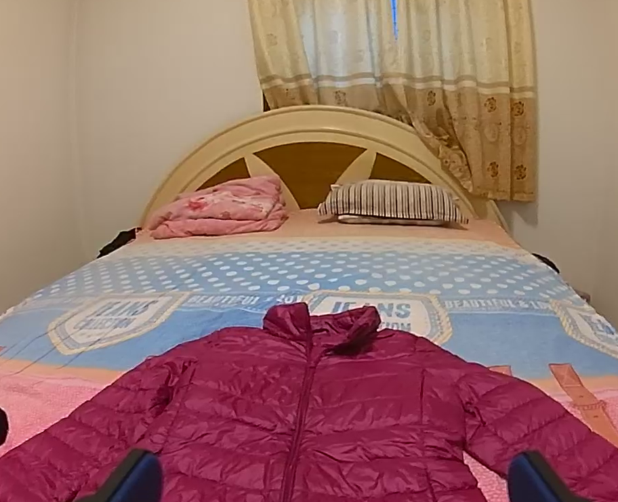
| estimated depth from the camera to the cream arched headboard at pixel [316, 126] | 201cm |
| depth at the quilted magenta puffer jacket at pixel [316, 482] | 35cm |
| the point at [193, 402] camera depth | 46cm |
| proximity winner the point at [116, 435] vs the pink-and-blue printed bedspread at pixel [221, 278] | the point at [116, 435] |
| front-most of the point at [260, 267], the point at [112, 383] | the point at [112, 383] |
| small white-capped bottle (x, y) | not in view |
